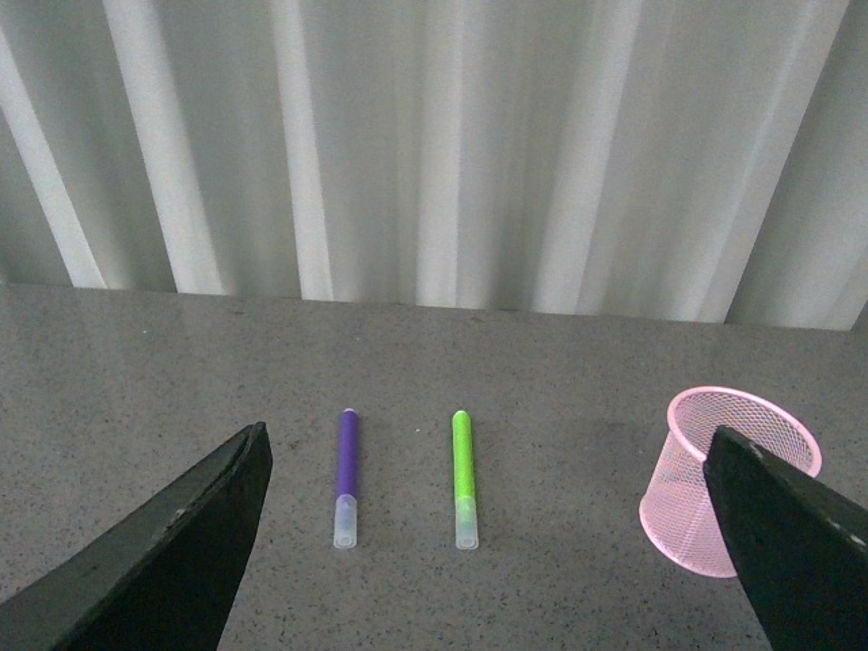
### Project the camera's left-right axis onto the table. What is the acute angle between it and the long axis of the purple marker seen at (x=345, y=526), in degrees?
83

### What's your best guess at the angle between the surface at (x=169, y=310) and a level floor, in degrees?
0

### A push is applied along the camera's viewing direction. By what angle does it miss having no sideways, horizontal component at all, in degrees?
59

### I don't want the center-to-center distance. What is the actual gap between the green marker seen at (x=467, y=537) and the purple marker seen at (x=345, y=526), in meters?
0.070

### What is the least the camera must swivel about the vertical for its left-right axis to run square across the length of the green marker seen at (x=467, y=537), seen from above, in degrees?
1

